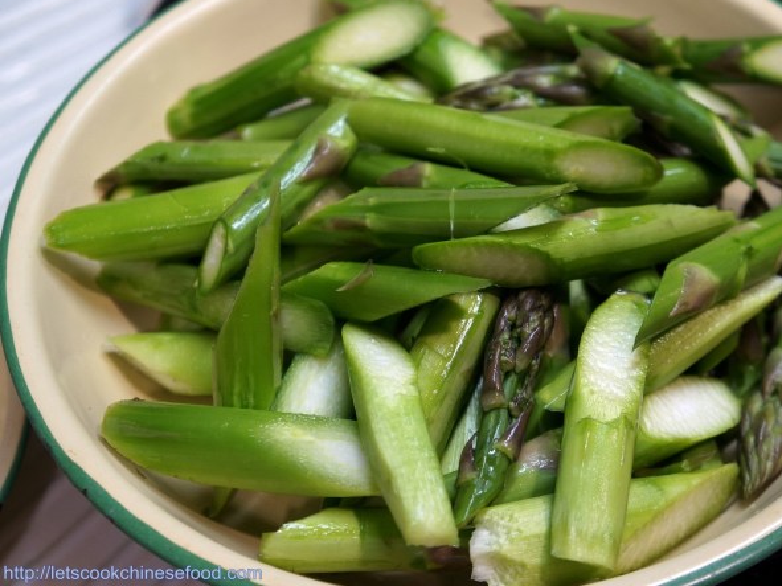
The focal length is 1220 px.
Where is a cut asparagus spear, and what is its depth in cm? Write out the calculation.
Position in the image: (578, 245)
Edges: (417, 263), (732, 224)
Span in the image = sqrt((732 - 417)^2 + (263 - 224)^2) = 317 px
Real span ≈ 5.8 cm
Depth = focal length * real span / span in the image = 1220 * 5.8 / 317 = 22.3 cm
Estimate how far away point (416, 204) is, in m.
0.222
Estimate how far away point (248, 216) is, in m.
0.225
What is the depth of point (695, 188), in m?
0.247
